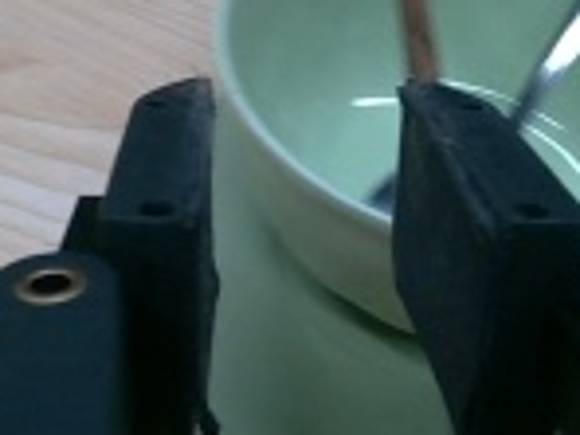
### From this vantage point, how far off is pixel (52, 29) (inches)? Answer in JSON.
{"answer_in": 11.1}

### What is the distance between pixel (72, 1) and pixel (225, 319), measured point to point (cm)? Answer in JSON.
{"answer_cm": 14.5}

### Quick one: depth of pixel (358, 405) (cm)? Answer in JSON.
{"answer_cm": 19.7}

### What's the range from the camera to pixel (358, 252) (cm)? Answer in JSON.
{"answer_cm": 16.0}

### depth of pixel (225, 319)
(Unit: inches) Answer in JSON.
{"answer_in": 8.3}

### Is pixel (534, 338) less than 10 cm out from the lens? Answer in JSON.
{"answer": true}

